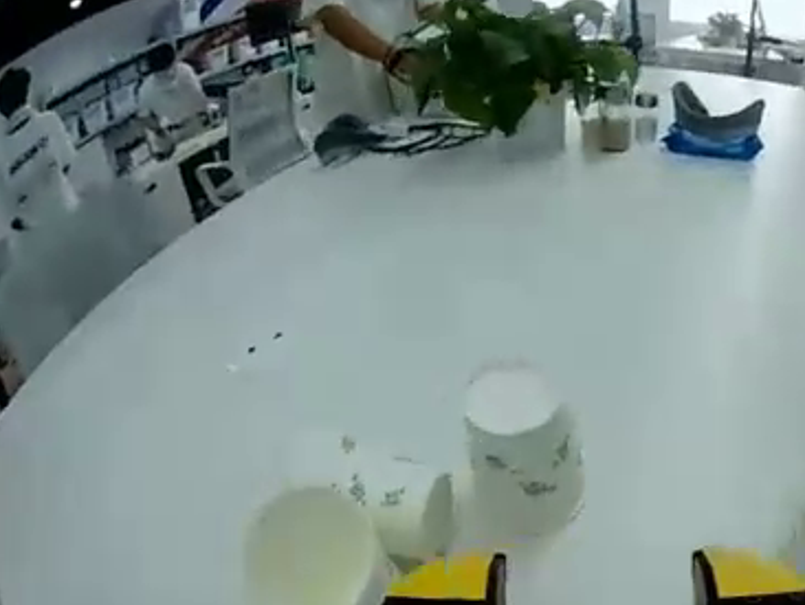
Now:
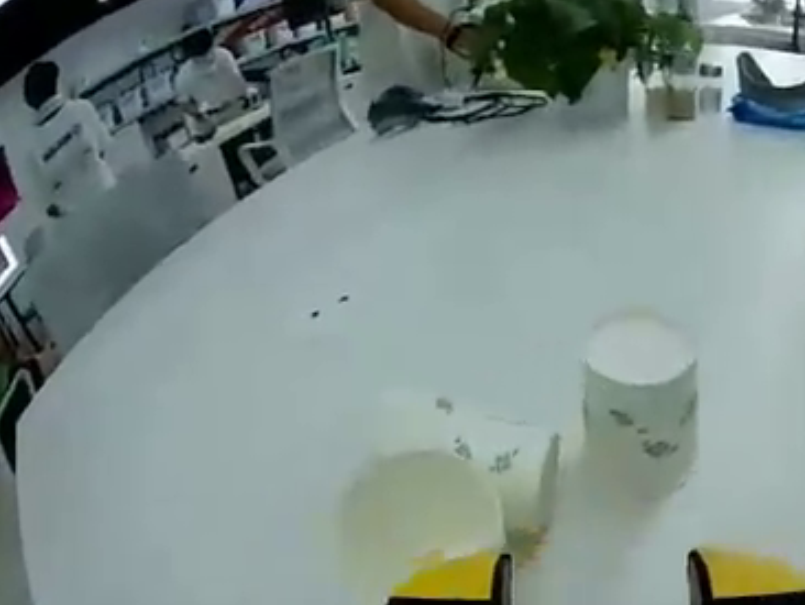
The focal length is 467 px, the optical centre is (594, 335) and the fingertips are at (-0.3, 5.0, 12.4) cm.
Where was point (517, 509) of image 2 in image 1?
[404, 542]
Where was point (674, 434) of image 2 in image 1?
[548, 475]
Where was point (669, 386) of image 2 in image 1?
[536, 433]
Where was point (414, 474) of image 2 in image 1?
[312, 508]
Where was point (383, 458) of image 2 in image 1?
[291, 493]
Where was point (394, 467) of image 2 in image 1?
[296, 501]
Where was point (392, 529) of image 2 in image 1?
[290, 562]
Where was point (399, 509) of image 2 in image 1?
[297, 539]
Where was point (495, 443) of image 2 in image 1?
[386, 481]
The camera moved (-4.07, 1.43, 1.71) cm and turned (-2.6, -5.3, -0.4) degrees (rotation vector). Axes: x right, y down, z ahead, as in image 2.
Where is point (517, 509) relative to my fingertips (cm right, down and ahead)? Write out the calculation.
Same point in image 1: (404, 542)
Lens distortion: too large to triangulate
Depth by eye ≈ 20.1 cm
Right of the camera ≈ -3.5 cm
Down from the camera ≈ 7.9 cm
From the fingertips = (right, down, depth) - fingertips = (-3.5, 7.9, 20.1) - (-0.3, 5.0, 12.4) = (-3.2, 2.9, 7.7) cm
Between the fingers? no
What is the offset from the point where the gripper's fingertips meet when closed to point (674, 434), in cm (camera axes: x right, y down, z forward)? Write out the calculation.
Same point in image 1: (548, 475)
Lens distortion: small
With the camera's turn undone = (548, 475) rotated by (2.6, 5.3, 0.4) degrees = (591, 451)
Shift in x = 591 - 674 = -83 px
Pixels from centre = 591 - 594 = -3 px
Depth = (focal length × move right - pixels from centre × move ahead) / shift = (467 × (-4.07) - (-3) × 1.71) / (-83) = (-1900.69 - (-5.13)) / (-83) = -1895.56 / (-83) = 22.8 cm
Right of the camera = (x - centre x) × depth / focal length = (674 - 594) × 22.8 / 467 = 3.9 cm
Down from the camera = (y - centre y) × depth / focal length = (434 - 335) × 22.8 / 467 = 4.8 cm
From the fingertips = (right, down, depth) - fingertips = (3.9, 4.8, 22.8) - (-0.3, 5.0, 12.4) = (4.2, -0.2, 10.4) cm
Between the fingers? no
